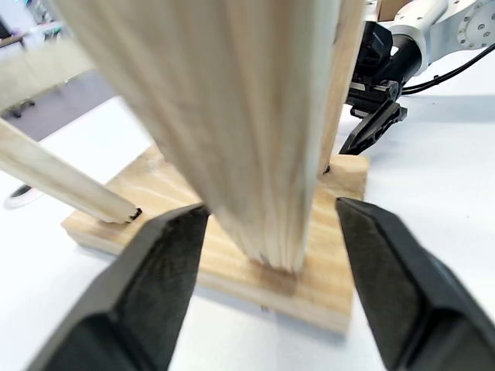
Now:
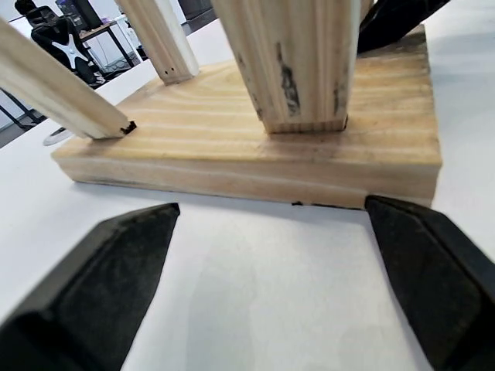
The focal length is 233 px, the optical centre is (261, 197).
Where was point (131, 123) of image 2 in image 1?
[138, 209]
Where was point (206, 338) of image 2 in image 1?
out of view
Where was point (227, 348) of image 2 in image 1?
out of view
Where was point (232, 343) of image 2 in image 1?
out of view
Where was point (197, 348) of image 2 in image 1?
out of view
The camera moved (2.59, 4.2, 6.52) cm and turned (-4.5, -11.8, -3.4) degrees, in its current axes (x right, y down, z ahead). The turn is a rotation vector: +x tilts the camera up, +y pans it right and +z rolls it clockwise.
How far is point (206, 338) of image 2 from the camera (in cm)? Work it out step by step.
Same point in image 1: out of view, so can't triangulate
Depth ≈ 8.8 cm
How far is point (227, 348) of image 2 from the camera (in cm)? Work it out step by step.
Same point in image 1: out of view, so can't triangulate
Depth ≈ 8.5 cm
